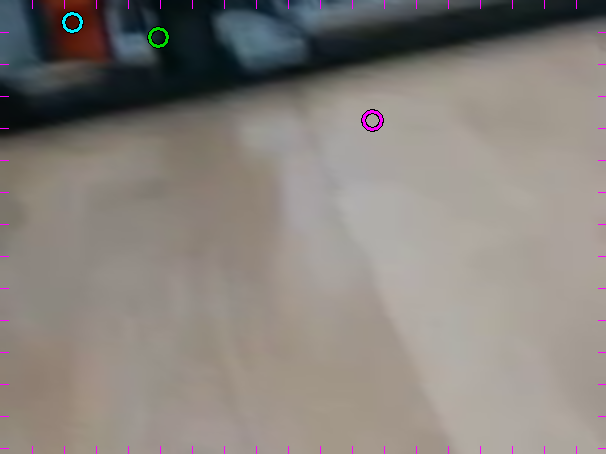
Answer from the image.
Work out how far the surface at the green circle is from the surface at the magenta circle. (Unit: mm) 182mm
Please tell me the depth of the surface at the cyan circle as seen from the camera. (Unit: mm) 2804mm
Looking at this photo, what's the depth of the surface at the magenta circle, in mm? 642mm
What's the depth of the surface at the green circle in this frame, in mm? 719mm
